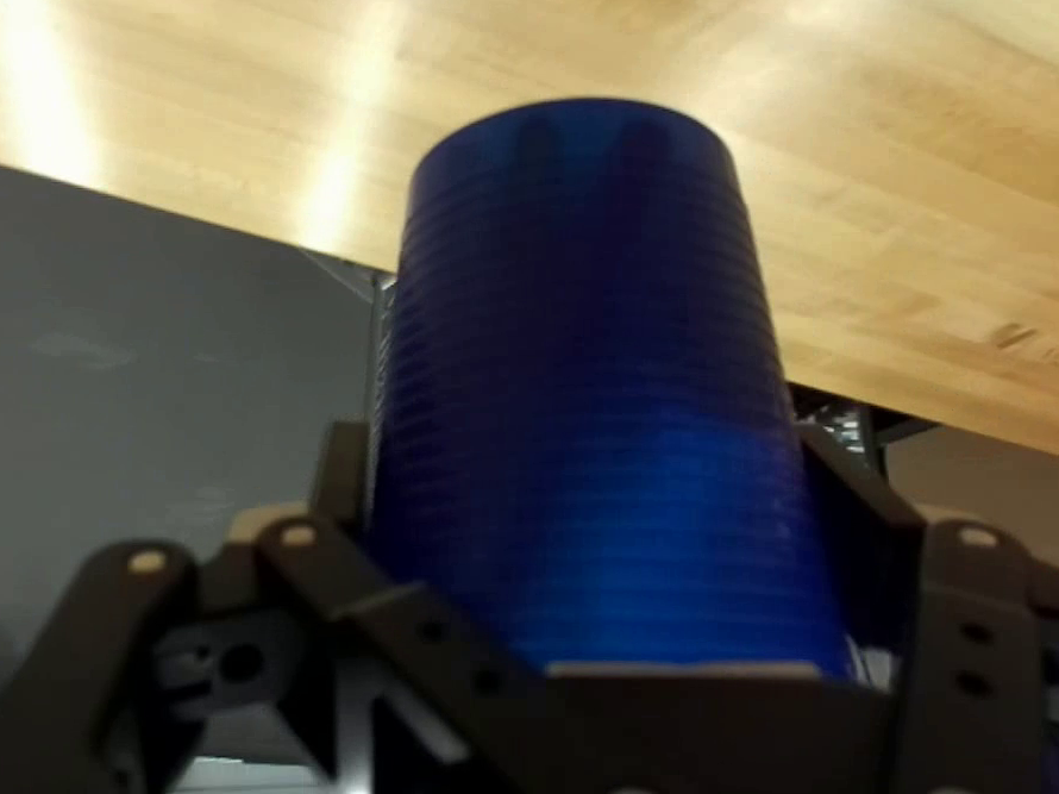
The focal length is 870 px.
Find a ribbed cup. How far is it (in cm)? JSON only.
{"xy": [591, 343], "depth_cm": 12.9}
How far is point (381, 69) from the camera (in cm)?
32.0
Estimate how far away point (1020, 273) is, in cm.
42.0
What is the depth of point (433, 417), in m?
0.133
